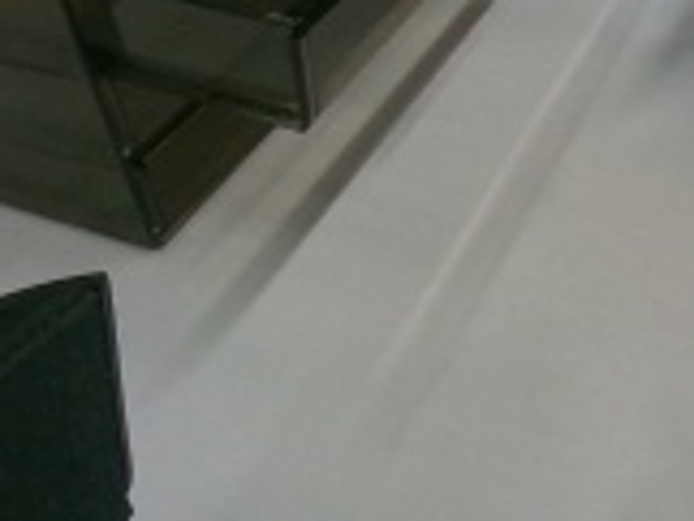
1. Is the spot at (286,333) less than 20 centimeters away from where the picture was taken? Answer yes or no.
No.
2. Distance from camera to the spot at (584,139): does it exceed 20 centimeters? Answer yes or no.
Yes.
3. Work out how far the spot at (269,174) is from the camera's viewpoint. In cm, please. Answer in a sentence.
That's 35.8 centimeters.
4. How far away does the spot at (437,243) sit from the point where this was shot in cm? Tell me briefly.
32.0 centimeters.
